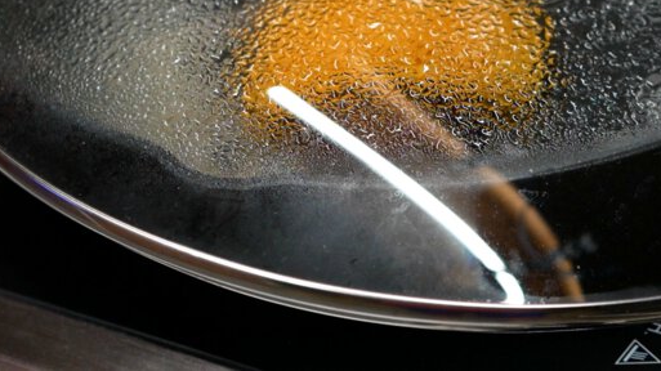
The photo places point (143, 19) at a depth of 554 mm.
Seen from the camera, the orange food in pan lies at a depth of 538 mm.
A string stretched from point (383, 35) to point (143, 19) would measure 73 mm.
